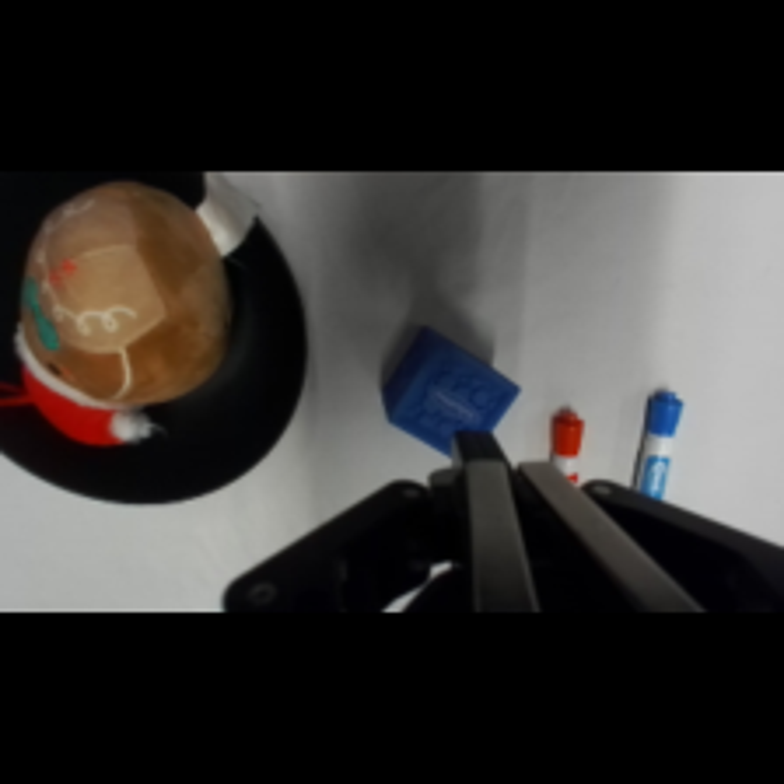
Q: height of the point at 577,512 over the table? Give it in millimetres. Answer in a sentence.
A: It's 199 mm up.
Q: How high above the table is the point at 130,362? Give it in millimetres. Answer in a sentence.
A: It's 83 mm up.
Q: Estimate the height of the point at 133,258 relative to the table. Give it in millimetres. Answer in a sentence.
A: Its height is 81 mm.
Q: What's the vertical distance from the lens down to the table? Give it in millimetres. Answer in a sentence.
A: It's 279 mm up.
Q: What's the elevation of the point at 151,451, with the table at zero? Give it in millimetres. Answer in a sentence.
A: Its height is 39 mm.
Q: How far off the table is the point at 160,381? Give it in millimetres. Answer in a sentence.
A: Its height is 77 mm.
